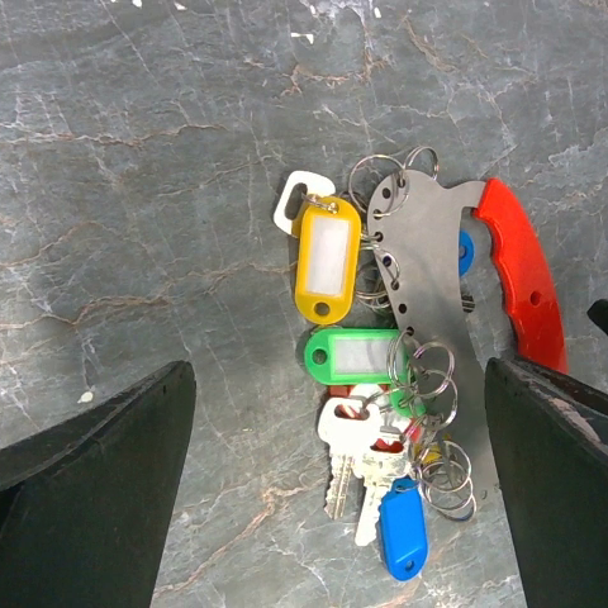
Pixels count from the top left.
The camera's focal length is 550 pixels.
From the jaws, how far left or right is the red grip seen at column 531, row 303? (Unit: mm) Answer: 90 right
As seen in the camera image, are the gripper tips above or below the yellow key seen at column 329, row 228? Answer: below
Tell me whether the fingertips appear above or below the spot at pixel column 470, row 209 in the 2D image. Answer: below
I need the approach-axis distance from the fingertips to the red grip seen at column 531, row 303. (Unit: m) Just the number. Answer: 0.083
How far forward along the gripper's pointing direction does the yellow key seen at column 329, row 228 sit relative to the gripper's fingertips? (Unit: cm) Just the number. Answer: 6.8
